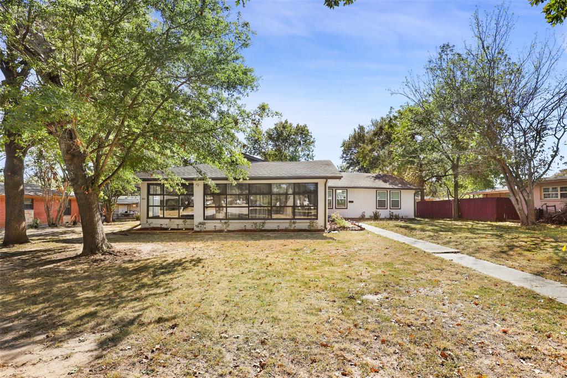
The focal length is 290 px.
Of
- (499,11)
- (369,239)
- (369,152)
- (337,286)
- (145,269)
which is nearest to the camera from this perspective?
(337,286)

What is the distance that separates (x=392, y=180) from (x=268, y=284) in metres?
21.9

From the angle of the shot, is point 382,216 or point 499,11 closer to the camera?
point 499,11

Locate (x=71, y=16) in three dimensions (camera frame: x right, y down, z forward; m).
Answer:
(-5.34, -4.35, 7.43)

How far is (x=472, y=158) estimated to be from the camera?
21.3m

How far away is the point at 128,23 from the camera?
323 inches

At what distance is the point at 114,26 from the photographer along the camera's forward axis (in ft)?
25.8

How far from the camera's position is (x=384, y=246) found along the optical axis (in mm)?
10797

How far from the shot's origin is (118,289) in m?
6.15

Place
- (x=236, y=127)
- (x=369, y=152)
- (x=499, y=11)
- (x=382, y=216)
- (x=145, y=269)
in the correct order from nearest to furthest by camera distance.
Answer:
(x=145, y=269), (x=236, y=127), (x=499, y=11), (x=382, y=216), (x=369, y=152)

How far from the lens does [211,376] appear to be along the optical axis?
10.2ft

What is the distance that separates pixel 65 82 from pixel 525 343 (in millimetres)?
11926

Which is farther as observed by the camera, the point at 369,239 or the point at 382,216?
the point at 382,216

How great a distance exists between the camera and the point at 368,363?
10.9 ft

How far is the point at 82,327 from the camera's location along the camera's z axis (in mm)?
4316

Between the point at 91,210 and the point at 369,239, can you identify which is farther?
the point at 369,239

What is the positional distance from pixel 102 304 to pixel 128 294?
579mm

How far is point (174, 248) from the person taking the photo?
11.1 metres

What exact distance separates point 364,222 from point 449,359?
58.5 ft

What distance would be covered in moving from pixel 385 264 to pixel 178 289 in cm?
532

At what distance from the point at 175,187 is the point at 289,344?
1151cm

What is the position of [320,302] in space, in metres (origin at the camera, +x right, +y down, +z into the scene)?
(0.65, 1.99, 5.16)

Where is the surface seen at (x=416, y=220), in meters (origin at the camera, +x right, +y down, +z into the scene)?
(10.37, 2.44, 22.95)
